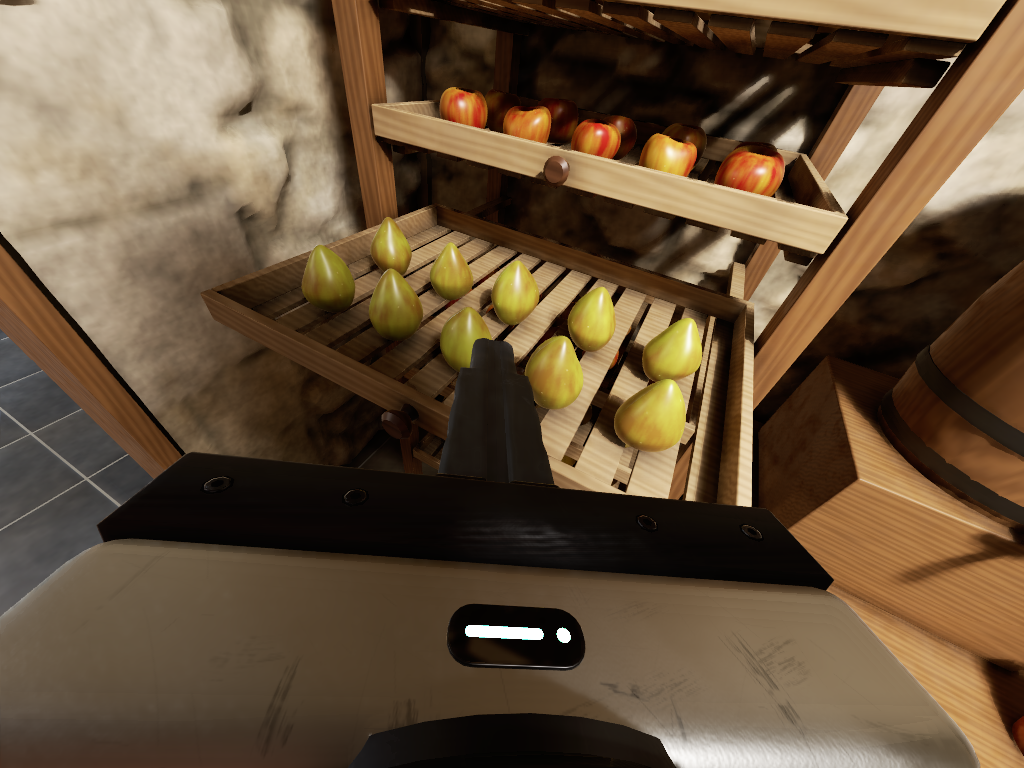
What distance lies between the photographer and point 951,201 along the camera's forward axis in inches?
24.36

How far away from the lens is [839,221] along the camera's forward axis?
1.153 feet

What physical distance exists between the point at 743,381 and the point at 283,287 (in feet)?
1.91

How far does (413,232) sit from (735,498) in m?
0.64

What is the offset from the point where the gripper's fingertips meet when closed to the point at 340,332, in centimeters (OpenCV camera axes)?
(-19.8, -4.9, 23.8)

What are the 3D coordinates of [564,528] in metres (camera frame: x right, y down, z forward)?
(0.010, 0.028, 0.070)

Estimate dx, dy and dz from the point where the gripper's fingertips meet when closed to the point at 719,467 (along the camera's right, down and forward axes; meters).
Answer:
(0.218, 0.097, 0.153)

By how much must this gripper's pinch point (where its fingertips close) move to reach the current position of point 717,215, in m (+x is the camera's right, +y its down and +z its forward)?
(0.235, -0.169, 0.186)

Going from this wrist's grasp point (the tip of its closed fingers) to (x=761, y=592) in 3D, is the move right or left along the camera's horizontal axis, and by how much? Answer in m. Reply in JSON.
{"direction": "right", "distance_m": 0.056}

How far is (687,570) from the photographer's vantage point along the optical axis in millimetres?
67

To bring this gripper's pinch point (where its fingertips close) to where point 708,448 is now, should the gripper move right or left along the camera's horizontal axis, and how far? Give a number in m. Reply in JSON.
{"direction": "right", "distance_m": 0.216}

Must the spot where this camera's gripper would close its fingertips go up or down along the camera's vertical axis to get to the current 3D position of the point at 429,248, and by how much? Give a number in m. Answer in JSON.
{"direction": "up", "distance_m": 0.226}

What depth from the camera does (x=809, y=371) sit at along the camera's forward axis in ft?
2.95

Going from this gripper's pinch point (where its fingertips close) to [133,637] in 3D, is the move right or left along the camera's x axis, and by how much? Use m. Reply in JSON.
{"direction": "left", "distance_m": 0.032}

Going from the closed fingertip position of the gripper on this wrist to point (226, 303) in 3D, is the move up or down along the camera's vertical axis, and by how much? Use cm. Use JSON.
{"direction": "up", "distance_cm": 7.5}

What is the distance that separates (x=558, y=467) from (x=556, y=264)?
0.46 meters

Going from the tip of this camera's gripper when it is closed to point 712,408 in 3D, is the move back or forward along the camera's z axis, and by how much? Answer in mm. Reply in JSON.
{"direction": "forward", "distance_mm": 215}

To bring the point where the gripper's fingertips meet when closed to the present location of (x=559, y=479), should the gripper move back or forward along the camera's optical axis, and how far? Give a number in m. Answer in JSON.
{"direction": "forward", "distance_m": 0.088}

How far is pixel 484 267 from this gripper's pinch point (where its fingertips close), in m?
0.45

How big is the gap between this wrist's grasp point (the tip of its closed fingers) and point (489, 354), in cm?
2.7
